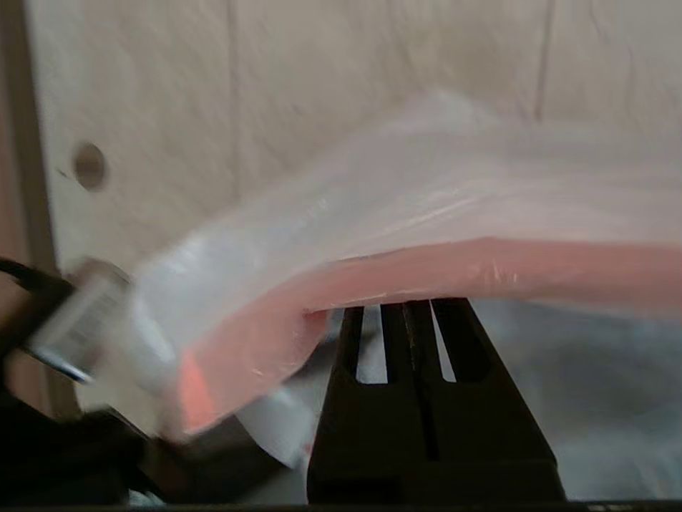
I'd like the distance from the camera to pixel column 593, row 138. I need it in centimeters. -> ~37.9cm.
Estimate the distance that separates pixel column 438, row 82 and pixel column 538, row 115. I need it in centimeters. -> ~9.4cm.
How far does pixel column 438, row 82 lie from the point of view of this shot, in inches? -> ~16.5in.
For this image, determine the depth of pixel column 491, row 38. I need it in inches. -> ~15.6in.
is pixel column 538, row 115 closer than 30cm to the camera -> Nope.
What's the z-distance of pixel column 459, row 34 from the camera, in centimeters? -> ~40.5cm.
